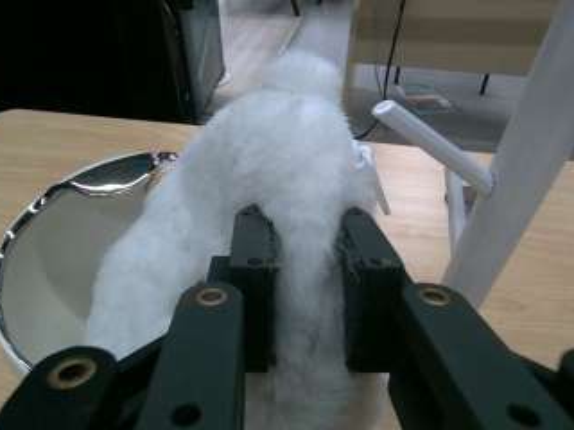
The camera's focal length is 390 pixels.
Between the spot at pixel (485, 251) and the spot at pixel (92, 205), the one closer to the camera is the spot at pixel (485, 251).
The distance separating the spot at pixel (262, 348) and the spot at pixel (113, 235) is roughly 19 centimetres.
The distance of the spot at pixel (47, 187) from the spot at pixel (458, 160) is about 36 centimetres.
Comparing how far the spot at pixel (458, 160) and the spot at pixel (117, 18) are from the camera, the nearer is the spot at pixel (458, 160).
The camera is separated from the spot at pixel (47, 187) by 36 centimetres.
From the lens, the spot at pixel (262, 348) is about 8 centimetres away.
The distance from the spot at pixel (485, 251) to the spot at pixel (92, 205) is 20 centimetres.
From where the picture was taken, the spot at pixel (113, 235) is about 23 centimetres away.
